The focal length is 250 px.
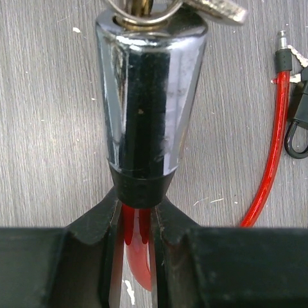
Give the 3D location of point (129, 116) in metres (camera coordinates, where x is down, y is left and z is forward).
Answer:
(-0.009, 0.006, 0.063)

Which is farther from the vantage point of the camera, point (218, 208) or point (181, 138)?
point (218, 208)

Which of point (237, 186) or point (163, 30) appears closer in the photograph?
point (163, 30)

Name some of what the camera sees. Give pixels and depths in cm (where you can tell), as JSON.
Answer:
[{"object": "cable lock", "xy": [142, 96]}, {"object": "key", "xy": [218, 8]}, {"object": "table", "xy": [22, 128], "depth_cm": 27.1}, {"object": "red cable", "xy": [134, 256]}]

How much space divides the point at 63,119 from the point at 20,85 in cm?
5.9

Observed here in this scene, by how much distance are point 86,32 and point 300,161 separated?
30.5 cm

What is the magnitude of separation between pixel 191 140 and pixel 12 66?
219 millimetres

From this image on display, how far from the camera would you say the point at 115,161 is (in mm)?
77

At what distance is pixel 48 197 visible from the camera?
0.909 ft

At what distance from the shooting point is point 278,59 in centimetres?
31.8

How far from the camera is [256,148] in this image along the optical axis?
1.045 feet

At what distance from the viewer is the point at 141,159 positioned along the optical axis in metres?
0.072

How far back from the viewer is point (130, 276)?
0.294 m

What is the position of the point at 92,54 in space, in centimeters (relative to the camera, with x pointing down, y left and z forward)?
(-11.3, 7.0, 28.3)

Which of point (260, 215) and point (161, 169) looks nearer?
point (161, 169)

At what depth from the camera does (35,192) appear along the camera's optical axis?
0.275m

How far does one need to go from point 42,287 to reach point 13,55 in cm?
30.4

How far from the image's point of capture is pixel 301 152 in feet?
1.078
